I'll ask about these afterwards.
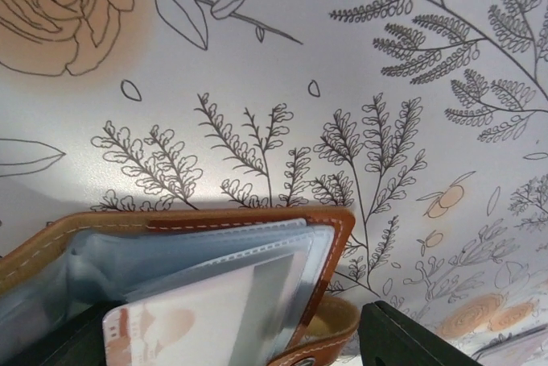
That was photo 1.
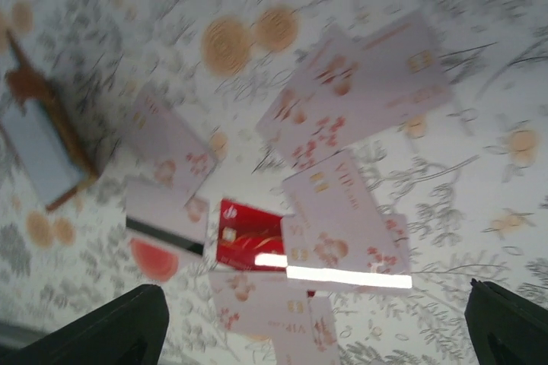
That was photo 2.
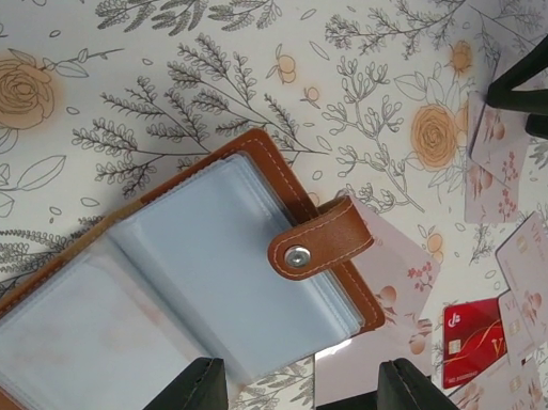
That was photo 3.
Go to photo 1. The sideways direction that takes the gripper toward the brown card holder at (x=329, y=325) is right.
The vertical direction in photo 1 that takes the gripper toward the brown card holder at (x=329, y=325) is down.
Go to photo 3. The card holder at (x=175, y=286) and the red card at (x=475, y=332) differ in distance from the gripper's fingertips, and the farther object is the red card.
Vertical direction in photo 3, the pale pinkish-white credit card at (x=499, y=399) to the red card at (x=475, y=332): up.
